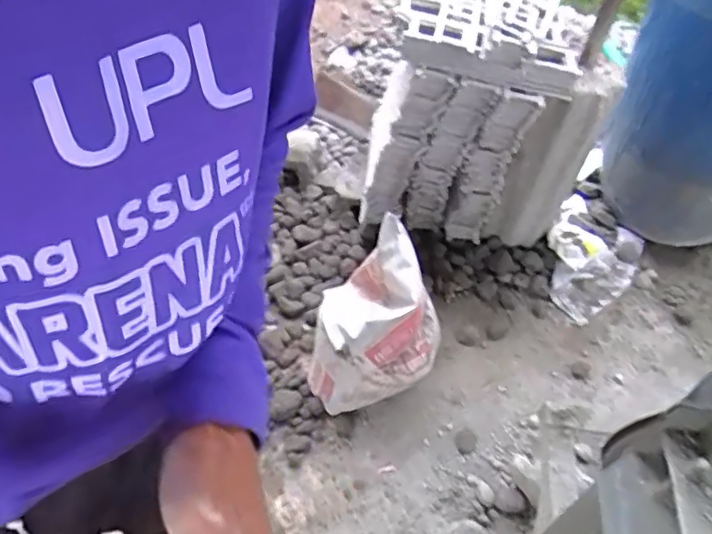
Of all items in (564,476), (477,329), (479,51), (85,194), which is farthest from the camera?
(477,329)

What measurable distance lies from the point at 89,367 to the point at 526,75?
1218 millimetres

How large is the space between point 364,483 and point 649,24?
1.443 meters

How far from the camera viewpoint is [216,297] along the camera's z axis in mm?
323

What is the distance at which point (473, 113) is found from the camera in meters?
1.369

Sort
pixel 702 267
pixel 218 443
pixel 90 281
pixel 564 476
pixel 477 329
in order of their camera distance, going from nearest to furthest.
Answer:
pixel 90 281 < pixel 218 443 < pixel 564 476 < pixel 477 329 < pixel 702 267

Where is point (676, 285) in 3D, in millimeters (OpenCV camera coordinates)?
(1004, 58, 1879)

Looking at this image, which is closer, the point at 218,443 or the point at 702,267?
the point at 218,443

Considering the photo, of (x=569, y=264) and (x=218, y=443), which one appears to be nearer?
(x=218, y=443)

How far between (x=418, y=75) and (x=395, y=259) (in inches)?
16.46

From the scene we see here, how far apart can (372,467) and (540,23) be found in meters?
1.065

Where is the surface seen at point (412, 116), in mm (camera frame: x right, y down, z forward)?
(131, -349, 1393)

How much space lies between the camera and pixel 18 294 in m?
0.243

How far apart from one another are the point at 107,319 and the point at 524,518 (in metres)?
1.253

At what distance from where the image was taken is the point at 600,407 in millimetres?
1489

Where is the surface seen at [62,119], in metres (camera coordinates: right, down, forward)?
(-0.102, -0.051, 0.208)

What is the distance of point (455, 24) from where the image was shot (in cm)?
134.8

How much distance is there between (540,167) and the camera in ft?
5.336

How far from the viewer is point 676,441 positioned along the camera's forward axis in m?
0.728

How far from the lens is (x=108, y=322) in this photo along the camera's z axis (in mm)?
274

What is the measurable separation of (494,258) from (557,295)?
8.32 inches

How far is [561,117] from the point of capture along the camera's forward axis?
4.849 ft

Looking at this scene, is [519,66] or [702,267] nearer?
[519,66]
